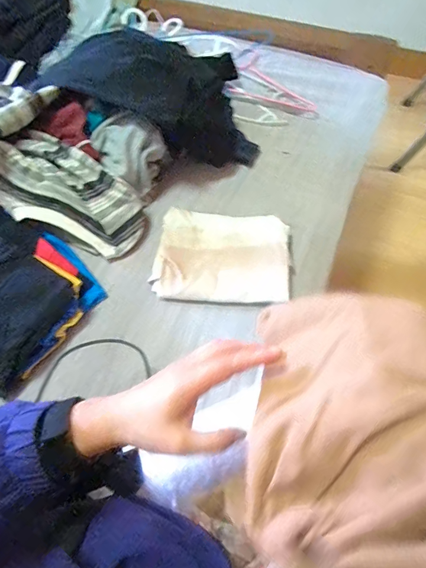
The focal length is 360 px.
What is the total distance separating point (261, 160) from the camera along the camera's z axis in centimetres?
84.1

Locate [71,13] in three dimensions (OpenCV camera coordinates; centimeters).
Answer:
(-40.3, -76.9, 103.7)

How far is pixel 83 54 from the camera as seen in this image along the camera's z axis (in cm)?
71.0

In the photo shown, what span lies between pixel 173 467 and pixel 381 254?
3.332ft

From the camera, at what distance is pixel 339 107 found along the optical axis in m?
0.940

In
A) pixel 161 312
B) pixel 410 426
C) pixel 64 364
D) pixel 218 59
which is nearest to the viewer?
pixel 410 426

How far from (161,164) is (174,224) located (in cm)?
14.2

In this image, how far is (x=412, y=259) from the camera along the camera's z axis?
45.75 inches

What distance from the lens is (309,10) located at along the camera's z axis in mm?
1865

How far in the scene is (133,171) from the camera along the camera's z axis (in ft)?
2.315

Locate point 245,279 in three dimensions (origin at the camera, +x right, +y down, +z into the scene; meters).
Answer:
(0.061, -0.008, 0.678)

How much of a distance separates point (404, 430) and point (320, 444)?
2.06 inches

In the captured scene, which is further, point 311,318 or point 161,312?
point 161,312

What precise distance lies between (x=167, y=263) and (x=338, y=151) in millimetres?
515

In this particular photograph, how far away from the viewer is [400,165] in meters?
1.291

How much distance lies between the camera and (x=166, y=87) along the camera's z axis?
0.692 metres

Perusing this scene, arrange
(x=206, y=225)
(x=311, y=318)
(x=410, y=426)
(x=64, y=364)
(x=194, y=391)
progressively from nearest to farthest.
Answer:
(x=410, y=426) < (x=194, y=391) < (x=311, y=318) < (x=64, y=364) < (x=206, y=225)

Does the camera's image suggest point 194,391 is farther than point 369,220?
No

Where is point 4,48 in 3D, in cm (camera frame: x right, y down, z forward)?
(-56.5, -63.9, 98.9)

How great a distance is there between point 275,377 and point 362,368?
0.072 meters

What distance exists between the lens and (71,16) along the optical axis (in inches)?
40.76

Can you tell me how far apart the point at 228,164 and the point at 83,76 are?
0.334 m
